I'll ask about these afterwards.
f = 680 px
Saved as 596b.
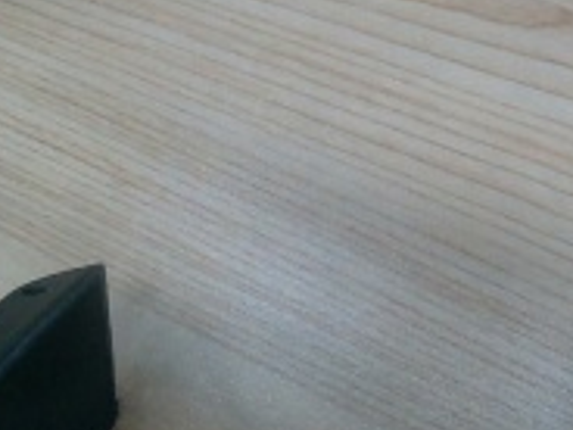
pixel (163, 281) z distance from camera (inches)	4.4
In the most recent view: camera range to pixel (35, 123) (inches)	5.2
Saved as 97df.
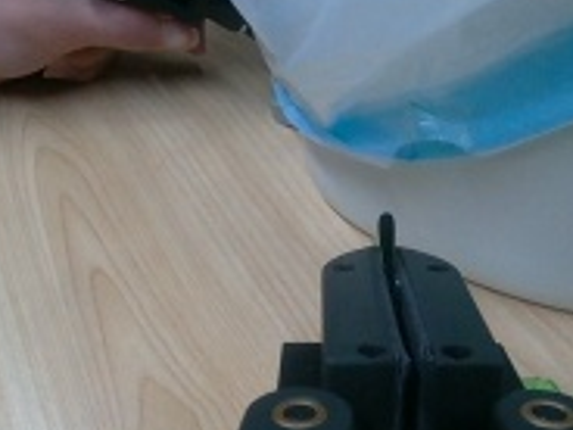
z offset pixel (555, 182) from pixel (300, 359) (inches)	4.3
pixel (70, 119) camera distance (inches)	13.9
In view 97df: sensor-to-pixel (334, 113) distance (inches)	8.7
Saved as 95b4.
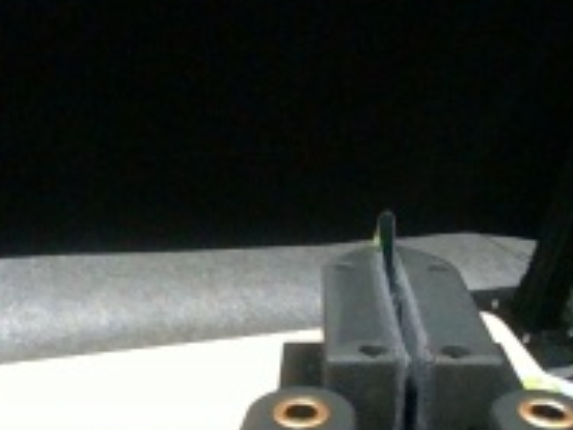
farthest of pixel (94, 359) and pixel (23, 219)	pixel (23, 219)
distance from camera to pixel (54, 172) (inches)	52.7
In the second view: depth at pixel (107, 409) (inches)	9.3
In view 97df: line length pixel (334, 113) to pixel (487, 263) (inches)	3.2
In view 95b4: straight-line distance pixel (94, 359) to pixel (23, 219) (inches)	34.9
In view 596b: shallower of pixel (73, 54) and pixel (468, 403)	pixel (468, 403)
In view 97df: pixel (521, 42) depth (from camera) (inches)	6.3
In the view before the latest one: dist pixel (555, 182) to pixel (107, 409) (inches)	6.6
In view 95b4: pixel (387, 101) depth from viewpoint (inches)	56.0
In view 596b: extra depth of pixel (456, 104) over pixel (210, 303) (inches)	0.8
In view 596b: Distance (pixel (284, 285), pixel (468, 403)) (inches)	1.4
